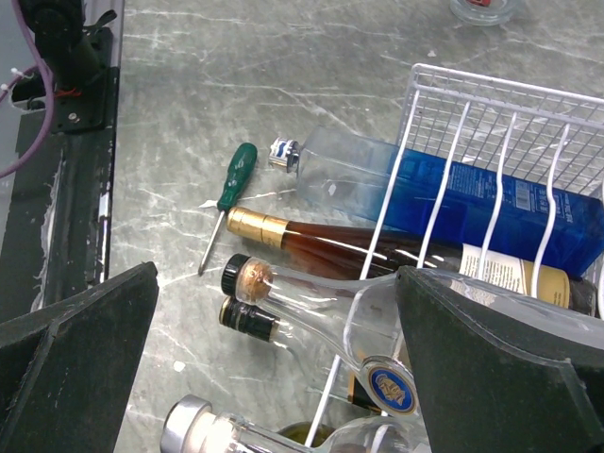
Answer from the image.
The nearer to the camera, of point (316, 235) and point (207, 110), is point (316, 235).
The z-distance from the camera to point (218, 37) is 598 mm.
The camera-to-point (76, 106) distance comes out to 530 mm.
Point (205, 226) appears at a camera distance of 451 mm.
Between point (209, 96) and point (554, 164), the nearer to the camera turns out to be point (554, 164).
